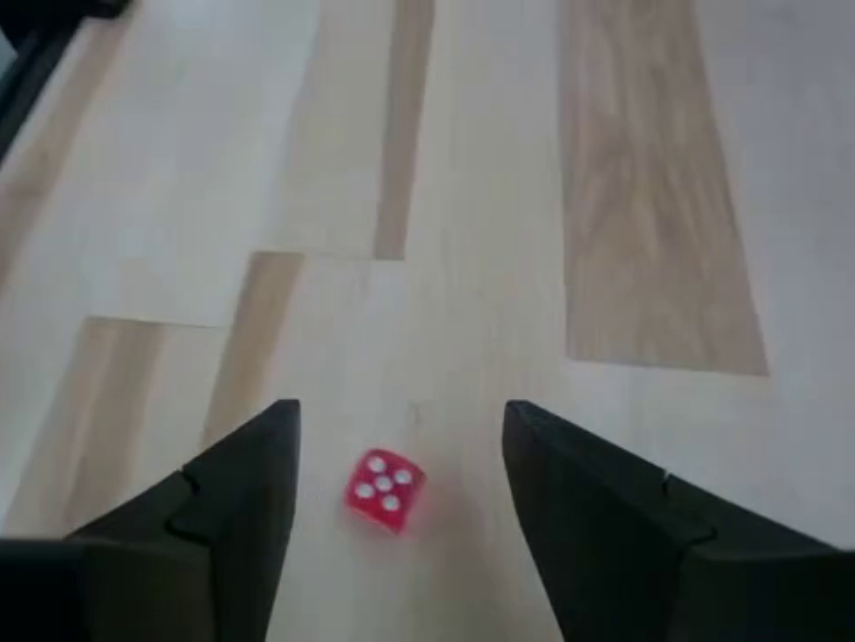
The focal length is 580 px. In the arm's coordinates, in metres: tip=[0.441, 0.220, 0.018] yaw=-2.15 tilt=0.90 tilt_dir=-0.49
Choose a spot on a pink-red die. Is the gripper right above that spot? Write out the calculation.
Pink-red die: at (385, 484)
Going straight down, the gripper lands at: (408, 467)
Error right in the picture: about -0.005 m
Error up in the picture: about -0.003 m
Picture right, in the arm's axes = (cos(yaw), sin(yaw)) = (cos(-2.15), sin(-2.15)) = (-0.547, -0.837)
Picture up, in the arm's axes = (-sin(yaw), cos(yaw)) = (0.837, -0.547)
Move = error right * picture right + error up * picture up = -0.005 * (-0.547, -0.837) + (-0.003) * (0.837, -0.547) = (0.000, 0.006) m
Goal = tip + move = (0.441, 0.220) + (0.000, 0.006) = (0.441, 0.226) m
Length of the move = sqrt(0.000^2 + 0.006^2) = 0.006 m
Lined up (within 0.02 m)? 0.006 < 0.02, so yes
